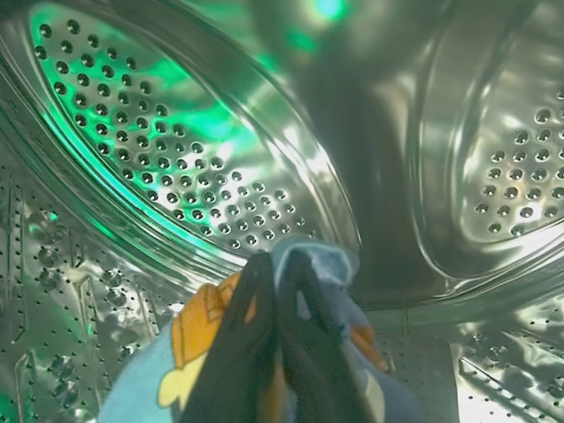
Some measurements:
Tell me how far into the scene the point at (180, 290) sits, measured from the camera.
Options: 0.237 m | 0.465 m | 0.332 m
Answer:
0.332 m
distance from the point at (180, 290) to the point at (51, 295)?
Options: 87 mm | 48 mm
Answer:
87 mm
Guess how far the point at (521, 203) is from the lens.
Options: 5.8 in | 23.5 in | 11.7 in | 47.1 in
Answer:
11.7 in
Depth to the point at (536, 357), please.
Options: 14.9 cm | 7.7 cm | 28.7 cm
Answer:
28.7 cm
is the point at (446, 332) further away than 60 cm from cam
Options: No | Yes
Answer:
No
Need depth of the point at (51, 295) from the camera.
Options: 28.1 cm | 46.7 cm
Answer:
28.1 cm
